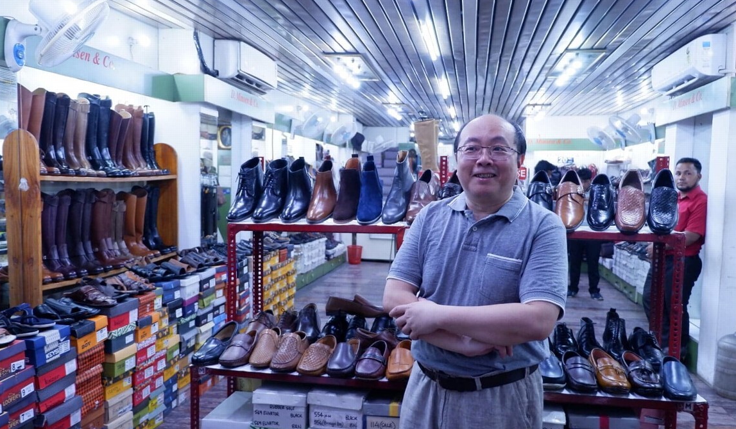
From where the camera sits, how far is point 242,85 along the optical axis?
6.16 meters

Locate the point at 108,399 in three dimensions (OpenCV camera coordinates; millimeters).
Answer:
(-1511, 1081, 2990)

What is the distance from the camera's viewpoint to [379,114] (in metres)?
12.9

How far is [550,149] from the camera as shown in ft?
36.9

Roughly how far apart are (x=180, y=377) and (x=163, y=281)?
0.76 metres

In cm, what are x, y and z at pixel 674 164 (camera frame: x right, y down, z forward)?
(318, -52, 521)

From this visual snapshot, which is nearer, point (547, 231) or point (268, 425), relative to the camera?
point (547, 231)

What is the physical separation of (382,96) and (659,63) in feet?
17.3

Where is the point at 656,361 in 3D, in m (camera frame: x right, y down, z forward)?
(1.34, 0.68, 2.34)

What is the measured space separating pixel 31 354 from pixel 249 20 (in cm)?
356

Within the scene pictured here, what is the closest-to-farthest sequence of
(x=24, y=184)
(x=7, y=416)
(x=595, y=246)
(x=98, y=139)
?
(x=7, y=416) → (x=24, y=184) → (x=98, y=139) → (x=595, y=246)

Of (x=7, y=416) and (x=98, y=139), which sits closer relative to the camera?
(x=7, y=416)

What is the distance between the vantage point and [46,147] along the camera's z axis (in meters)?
3.48

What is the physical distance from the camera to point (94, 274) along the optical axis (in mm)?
3743

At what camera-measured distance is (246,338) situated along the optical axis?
95.0 inches

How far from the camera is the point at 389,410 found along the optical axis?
7.33 ft

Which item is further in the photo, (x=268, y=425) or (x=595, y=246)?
(x=595, y=246)

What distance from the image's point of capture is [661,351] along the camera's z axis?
2.41 metres

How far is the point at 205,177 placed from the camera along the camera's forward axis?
5.44 metres

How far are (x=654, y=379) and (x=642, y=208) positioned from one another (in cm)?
76

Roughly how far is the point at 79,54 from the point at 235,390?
2.91m

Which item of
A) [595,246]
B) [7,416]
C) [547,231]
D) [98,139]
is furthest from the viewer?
[595,246]

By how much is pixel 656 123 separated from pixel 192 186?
5122 mm
